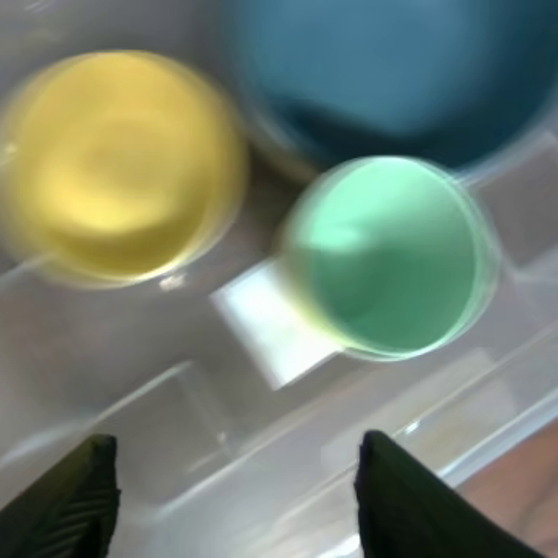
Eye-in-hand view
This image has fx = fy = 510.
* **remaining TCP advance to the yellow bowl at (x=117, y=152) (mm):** 228
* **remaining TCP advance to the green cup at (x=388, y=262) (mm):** 167
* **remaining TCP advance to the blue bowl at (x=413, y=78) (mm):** 240
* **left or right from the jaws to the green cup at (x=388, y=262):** right
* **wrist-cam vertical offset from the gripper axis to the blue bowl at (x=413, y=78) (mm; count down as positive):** -50
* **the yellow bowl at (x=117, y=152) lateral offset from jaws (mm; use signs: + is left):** 63
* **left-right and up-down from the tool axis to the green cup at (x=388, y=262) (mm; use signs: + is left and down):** [-85, 34]
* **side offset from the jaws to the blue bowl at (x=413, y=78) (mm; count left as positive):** -109
